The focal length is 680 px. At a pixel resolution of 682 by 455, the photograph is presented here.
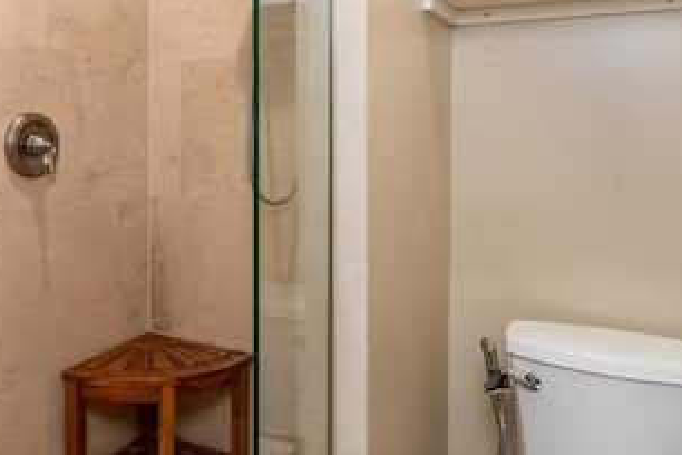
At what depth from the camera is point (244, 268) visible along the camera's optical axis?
2.10 m

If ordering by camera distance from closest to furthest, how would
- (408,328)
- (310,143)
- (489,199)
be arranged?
1. (310,143)
2. (408,328)
3. (489,199)

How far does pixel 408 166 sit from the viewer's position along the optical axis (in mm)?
1390

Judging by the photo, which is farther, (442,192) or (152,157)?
(152,157)

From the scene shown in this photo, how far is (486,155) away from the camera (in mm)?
1693

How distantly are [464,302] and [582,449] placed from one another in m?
0.43

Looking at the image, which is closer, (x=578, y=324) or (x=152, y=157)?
(x=578, y=324)

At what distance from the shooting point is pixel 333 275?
1.19m

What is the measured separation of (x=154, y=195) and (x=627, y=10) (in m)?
1.44

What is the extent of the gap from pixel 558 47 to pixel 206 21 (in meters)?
1.05

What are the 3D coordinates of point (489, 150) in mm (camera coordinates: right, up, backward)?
(349, 190, -1690)

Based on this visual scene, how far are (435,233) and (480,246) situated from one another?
0.17 meters

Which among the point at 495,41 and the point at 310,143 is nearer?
the point at 310,143

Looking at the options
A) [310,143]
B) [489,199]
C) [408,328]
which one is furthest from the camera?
[489,199]

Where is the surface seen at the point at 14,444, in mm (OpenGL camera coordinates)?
(-863, -572, -1719)

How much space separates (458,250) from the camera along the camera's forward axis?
1.74 meters

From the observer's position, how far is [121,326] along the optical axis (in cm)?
209

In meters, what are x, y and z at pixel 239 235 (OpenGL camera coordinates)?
(-0.32, -0.02, -2.09)

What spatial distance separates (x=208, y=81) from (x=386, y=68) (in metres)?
1.00

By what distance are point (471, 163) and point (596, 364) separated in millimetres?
544

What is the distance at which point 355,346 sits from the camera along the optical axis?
46.8 inches

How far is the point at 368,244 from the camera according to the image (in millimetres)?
1180

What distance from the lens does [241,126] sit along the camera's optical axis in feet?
6.80
